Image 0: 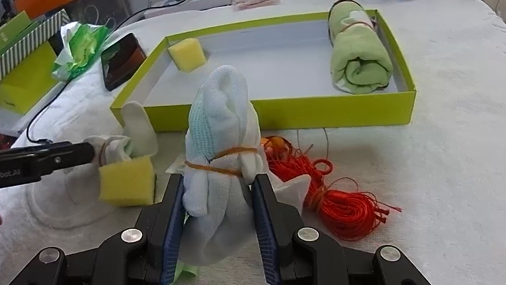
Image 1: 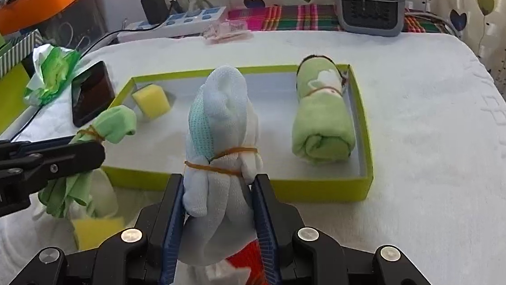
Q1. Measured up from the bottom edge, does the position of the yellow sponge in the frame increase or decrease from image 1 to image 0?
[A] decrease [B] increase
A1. B

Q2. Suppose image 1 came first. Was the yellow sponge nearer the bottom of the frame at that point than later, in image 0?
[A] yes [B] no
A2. A

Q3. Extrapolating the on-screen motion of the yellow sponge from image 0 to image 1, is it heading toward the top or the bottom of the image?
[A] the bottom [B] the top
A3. A

